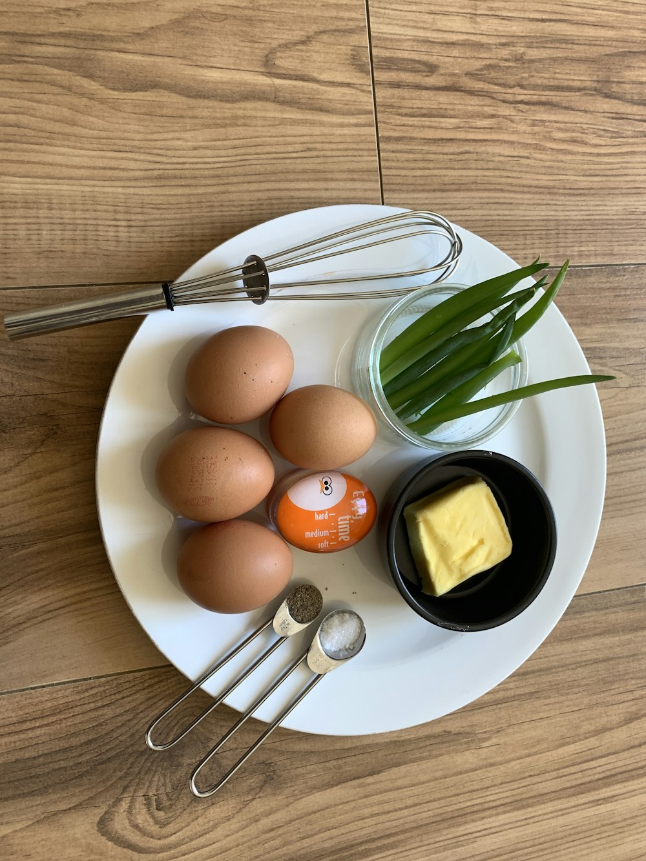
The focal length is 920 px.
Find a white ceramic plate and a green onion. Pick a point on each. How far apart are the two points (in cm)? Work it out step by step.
White ceramic plate: pixel (351, 576), depth: about 45.6 cm
Green onion: pixel (500, 400), depth: about 44.2 cm
Gap in the image plane: about 11.3 cm
Depth gap = 45.6 - 44.2 = 1.4 cm
Total distance = sqrt(gap in the image plane^2 + depth gap^2) = sqrt(11.3^2 + 1.4^2) = 11.4 cm
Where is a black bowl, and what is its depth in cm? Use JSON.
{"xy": [493, 582], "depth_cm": 47.2}
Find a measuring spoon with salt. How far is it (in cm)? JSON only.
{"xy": [322, 663], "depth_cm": 44.6}
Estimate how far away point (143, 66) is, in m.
0.456
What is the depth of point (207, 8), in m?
0.462
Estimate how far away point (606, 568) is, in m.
0.510
